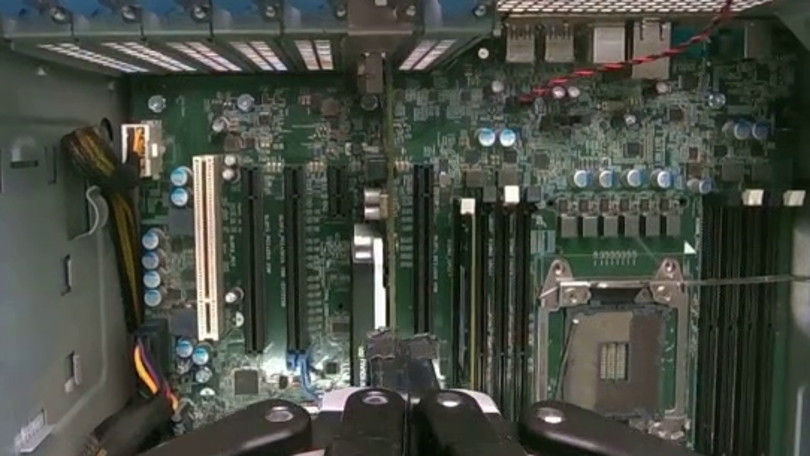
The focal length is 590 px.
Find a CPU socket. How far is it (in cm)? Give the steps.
Location: (613, 359)
Endpoints: (535, 346), (688, 350)
Size in the image = √((688 - 535)² + (350 - 346)²) = 153 px
Real size ≈ 7.8 cm
Distance = focal length · real size / size in the image = 590 · 7.8 / 153 = 30.1 cm
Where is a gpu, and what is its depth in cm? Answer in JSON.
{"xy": [369, 250], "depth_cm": 21.8}
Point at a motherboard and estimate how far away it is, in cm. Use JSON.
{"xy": [606, 132], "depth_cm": 28.5}
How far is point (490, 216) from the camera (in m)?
0.281
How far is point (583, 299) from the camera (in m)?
0.286
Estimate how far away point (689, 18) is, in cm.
25.3
